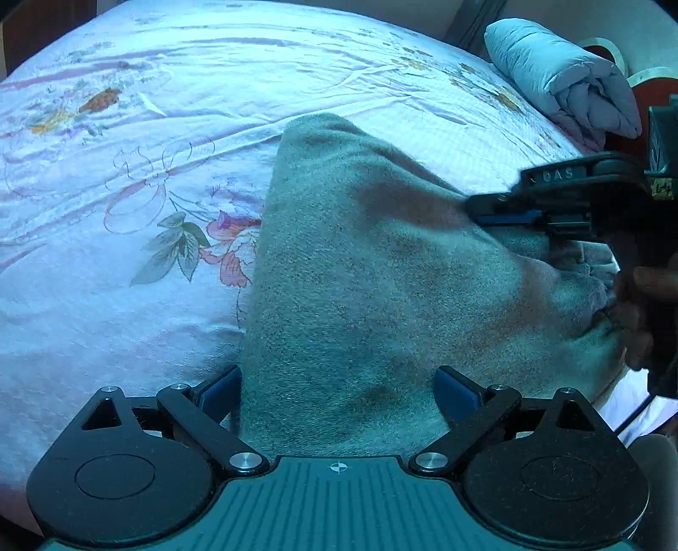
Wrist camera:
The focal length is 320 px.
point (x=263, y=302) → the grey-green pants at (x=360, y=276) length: 1.8 inches
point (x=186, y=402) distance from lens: 3.2 inches
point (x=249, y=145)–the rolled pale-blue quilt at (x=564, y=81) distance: 37.7 inches
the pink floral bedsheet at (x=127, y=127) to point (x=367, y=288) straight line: 11.5 inches
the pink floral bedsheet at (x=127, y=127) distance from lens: 9.2 inches
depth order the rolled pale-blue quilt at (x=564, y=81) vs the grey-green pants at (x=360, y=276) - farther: The rolled pale-blue quilt
